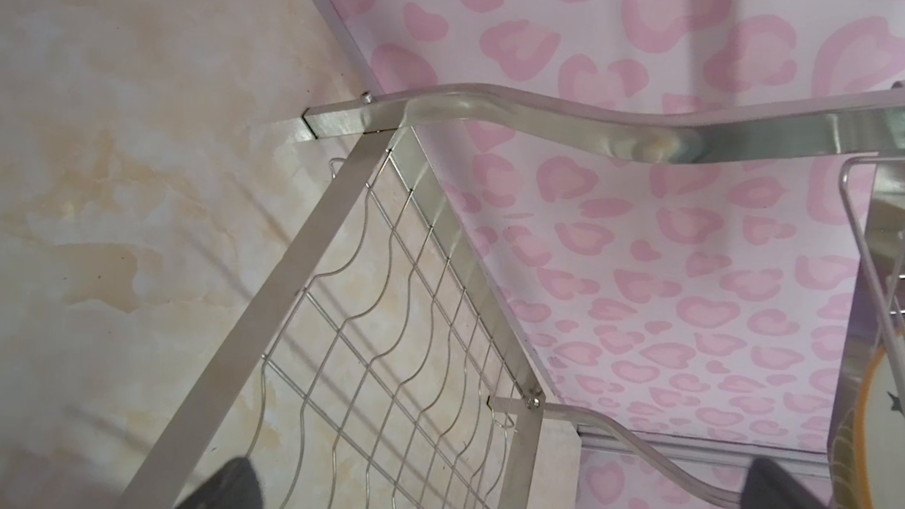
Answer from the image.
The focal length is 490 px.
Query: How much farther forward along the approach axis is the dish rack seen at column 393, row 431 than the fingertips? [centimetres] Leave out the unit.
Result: 22.3
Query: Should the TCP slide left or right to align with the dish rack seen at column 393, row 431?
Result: left
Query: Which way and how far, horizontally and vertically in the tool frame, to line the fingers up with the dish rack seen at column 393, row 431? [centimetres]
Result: 8.6 left; 25.3 down
